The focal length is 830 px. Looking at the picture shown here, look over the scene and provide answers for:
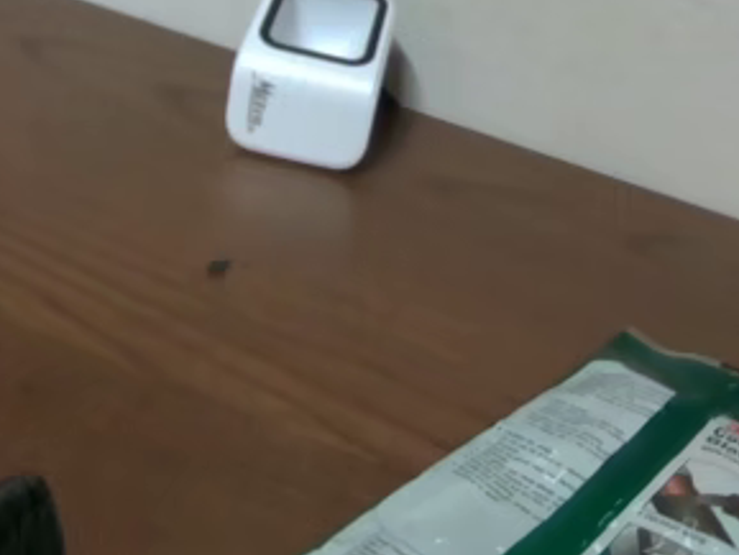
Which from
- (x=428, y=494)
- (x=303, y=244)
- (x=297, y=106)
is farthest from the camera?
(x=297, y=106)

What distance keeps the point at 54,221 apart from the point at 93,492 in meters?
0.175

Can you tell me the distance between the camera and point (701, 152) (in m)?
0.567

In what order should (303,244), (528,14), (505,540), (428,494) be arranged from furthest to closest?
(528,14), (303,244), (428,494), (505,540)

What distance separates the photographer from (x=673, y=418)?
0.345 meters

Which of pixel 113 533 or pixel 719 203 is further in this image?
pixel 719 203

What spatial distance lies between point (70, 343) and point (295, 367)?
3.64 inches

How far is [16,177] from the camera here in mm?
457

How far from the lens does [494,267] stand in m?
0.466

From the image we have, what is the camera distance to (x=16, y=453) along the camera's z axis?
0.311 m

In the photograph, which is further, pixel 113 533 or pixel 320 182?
pixel 320 182

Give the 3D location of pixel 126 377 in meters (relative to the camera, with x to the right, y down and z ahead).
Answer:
(-0.096, 0.040, 0.350)

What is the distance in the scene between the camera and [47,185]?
45.6cm

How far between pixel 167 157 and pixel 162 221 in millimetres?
70

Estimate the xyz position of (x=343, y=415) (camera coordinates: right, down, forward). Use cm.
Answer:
(-0.9, 5.7, 35.1)

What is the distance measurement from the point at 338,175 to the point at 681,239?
0.232 metres

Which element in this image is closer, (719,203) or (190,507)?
(190,507)

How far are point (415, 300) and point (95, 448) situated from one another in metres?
0.172

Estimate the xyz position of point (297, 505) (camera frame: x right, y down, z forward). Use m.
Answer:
(-0.025, 0.082, 0.310)

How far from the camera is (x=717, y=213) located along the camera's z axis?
58.1 centimetres

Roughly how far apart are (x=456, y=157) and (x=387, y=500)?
0.321m

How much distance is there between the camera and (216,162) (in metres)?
0.509

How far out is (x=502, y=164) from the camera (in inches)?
22.94
